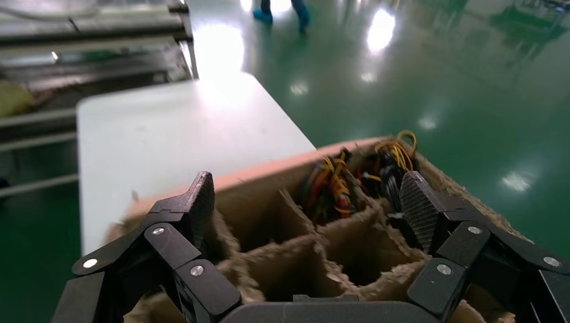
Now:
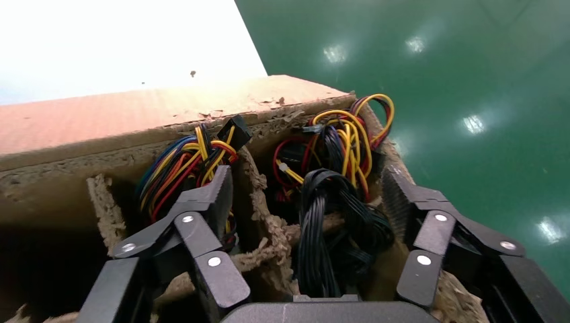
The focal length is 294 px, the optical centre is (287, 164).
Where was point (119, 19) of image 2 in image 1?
[218, 137]
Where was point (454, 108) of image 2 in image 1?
[482, 165]
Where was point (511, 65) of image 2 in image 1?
[523, 121]
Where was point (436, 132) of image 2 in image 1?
[472, 189]
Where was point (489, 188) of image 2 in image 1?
[547, 233]
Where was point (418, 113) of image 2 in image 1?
[449, 176]
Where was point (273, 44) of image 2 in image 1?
hidden
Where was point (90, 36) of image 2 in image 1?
[203, 149]
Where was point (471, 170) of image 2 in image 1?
[521, 219]
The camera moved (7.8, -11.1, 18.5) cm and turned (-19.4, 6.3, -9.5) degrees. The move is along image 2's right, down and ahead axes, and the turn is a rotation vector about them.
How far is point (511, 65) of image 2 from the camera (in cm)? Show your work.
In image 1: (523, 121)
Lens distortion: small
With the camera's turn undone = (523, 121) rotated by (19.4, -6.3, 9.5) degrees = (503, 58)
Shift in x = 503 − 511 = -8 px, too small to triangulate
Depth ≈ 210.7 cm
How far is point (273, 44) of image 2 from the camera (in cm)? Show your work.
In image 1: hidden, so can't triangulate
Depth ≈ 161.6 cm
